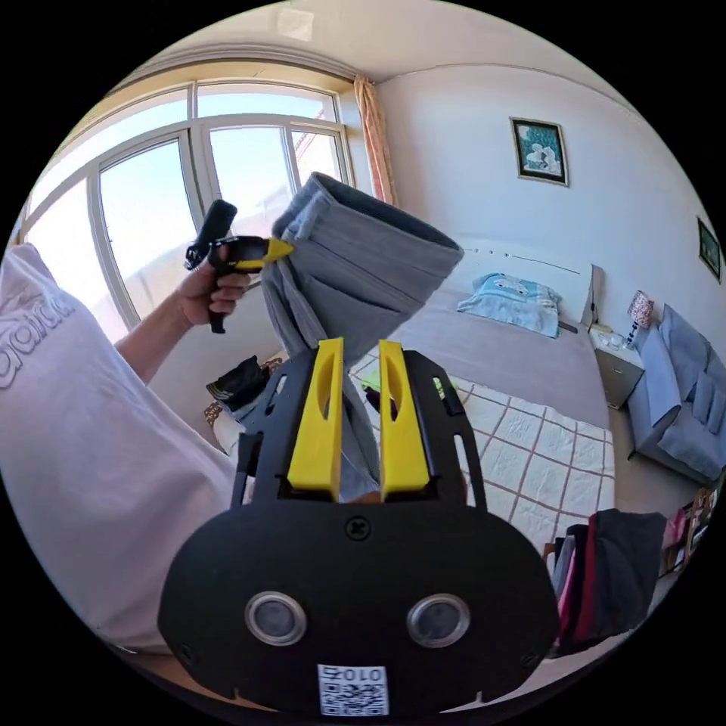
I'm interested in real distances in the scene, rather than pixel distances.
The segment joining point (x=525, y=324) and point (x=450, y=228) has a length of 4.1 feet.
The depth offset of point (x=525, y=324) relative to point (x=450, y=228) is -1.5 feet.
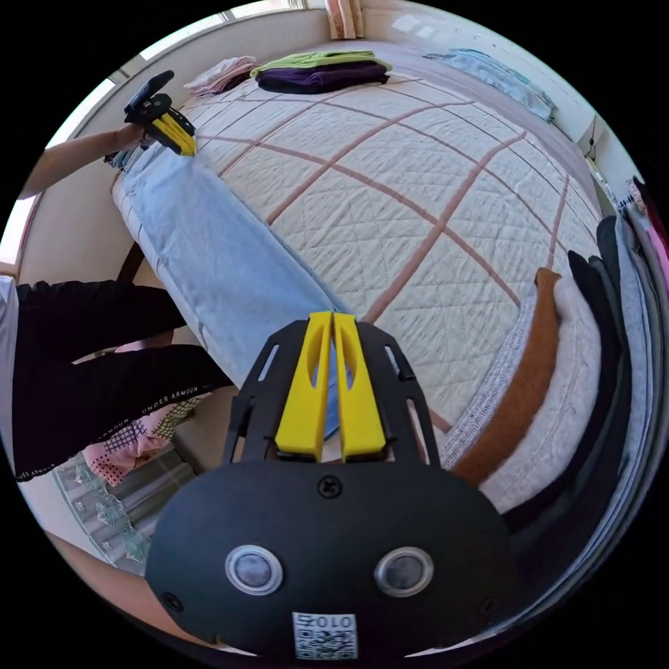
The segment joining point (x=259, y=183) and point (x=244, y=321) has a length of 0.7 feet.
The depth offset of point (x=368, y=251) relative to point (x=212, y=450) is -2.2 feet.
